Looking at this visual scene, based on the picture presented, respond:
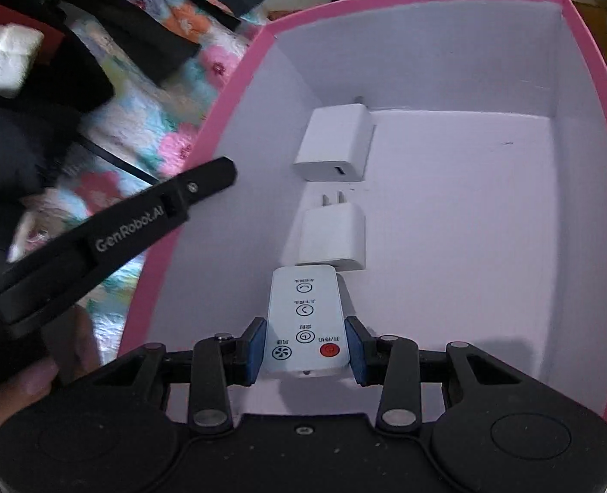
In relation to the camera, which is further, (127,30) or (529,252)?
(127,30)

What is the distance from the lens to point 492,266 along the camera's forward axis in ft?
0.55

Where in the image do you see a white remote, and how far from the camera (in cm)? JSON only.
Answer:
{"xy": [307, 325], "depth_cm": 13.7}

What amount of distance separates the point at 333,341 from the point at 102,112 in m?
0.76

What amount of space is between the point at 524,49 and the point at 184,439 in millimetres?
234

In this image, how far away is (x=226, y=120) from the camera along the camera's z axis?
18.3cm

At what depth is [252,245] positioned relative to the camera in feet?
0.71

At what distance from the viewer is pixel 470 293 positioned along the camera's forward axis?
0.17m

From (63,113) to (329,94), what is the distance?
19.79 inches

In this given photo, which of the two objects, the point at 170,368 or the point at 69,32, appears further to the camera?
the point at 69,32

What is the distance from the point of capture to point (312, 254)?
0.21 meters

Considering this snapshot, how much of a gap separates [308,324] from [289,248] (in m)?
0.11

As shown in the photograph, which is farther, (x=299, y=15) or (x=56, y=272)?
(x=299, y=15)

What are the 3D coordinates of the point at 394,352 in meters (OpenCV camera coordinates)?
(0.026, 0.030, 0.086)

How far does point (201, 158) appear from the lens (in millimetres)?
173

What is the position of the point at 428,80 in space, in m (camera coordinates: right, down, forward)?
(0.089, -0.119, 0.195)

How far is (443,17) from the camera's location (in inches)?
5.48

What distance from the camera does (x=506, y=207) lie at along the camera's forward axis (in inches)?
6.86
